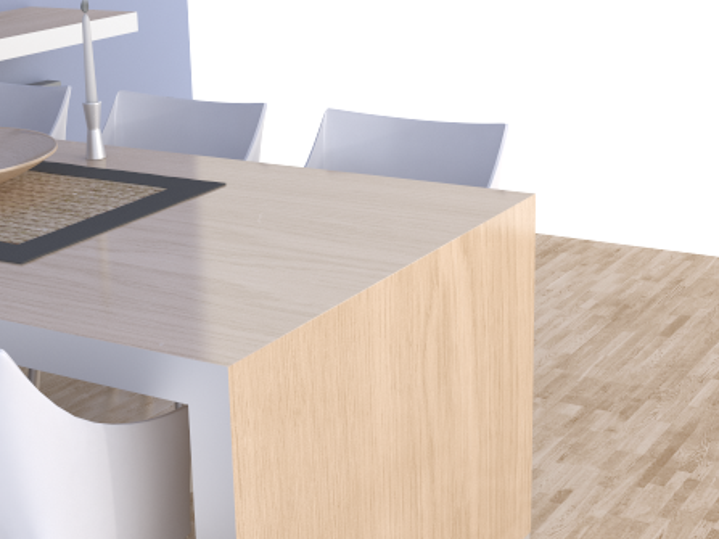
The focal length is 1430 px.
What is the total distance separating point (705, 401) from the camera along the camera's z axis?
3566 millimetres

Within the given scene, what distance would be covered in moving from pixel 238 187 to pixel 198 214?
207 mm

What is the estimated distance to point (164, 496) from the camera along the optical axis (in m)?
2.05

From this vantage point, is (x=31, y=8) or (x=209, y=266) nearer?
(x=209, y=266)

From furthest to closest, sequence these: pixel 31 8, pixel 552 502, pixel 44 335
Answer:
pixel 31 8 → pixel 552 502 → pixel 44 335

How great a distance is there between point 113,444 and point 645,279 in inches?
113

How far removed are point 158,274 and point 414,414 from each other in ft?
1.58

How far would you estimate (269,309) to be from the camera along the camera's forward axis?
2075mm

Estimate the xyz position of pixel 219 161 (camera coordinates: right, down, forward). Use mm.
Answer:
(-296, -228, 2998)

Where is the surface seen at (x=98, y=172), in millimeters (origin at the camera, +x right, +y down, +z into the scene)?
(-537, -199, 2913)

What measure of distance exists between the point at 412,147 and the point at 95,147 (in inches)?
27.0

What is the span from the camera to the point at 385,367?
2.25m

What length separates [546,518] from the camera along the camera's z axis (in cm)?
299

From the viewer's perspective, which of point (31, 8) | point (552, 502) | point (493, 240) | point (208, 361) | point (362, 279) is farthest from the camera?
point (31, 8)

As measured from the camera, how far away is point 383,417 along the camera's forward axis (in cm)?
227

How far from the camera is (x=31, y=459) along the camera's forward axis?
1802 millimetres

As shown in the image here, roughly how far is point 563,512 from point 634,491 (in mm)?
189

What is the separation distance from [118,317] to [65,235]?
0.46 m

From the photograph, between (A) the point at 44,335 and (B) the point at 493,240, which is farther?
(B) the point at 493,240

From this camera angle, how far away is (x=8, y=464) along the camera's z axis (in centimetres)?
179

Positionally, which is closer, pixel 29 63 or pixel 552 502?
pixel 552 502

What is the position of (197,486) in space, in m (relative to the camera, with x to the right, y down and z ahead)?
(-0.22, 0.30, 1.95)

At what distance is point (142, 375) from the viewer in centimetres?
194
